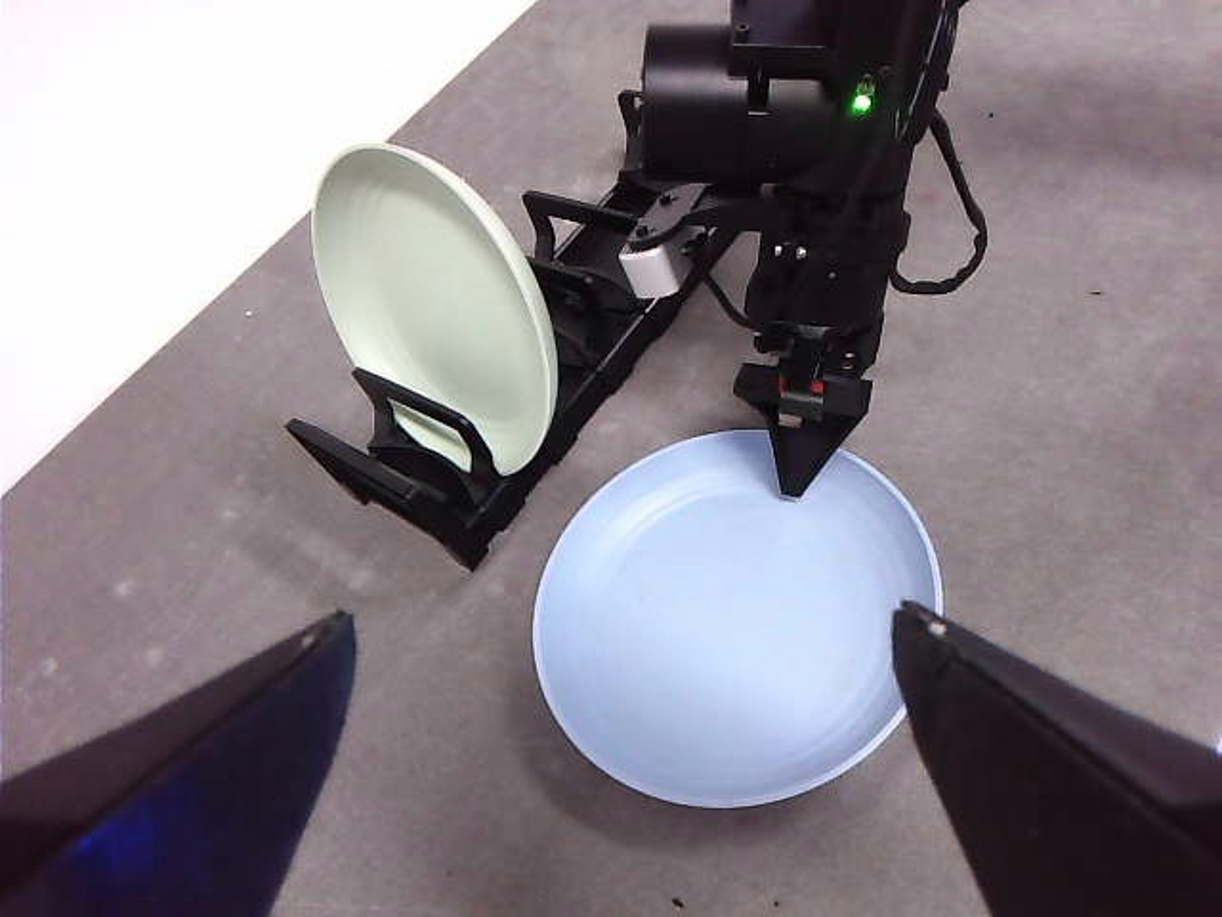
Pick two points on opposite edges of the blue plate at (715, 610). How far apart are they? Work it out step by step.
Real size ≈ 16.8 cm
Opposite edges: (667, 799), (777, 495)
Size in the image = √((777 − 667)² + (799 − 495)²) = 323 px
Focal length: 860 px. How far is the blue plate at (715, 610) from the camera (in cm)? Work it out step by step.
Distance = focal length × real size / size in the image = 860 × 16.8 / 323 = 44.7 cm
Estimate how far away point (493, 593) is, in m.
0.498
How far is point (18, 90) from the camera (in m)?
0.605
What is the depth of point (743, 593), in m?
0.447
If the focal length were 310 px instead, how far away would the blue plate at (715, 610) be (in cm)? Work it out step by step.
Distance = focal length × real size / size in the image = 310 × 16.8 / 323 = 16.1 cm
